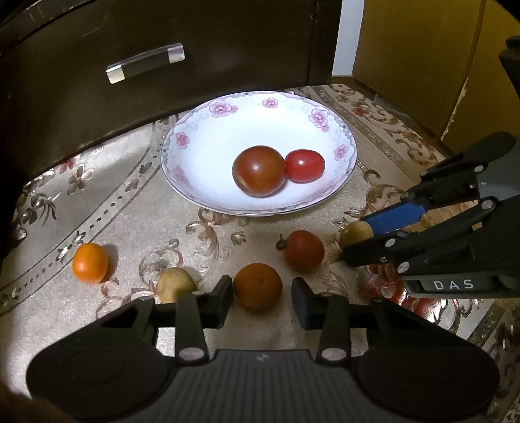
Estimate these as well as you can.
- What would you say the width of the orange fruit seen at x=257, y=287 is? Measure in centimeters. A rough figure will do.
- 3 cm
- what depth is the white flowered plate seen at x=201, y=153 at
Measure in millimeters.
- 232 mm
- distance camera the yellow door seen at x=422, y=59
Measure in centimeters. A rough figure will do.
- 47 cm
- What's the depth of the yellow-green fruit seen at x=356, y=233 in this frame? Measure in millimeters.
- 165 mm
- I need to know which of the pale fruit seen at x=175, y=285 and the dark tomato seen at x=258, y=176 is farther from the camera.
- the dark tomato
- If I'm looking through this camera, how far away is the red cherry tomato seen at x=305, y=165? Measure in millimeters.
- 193 mm
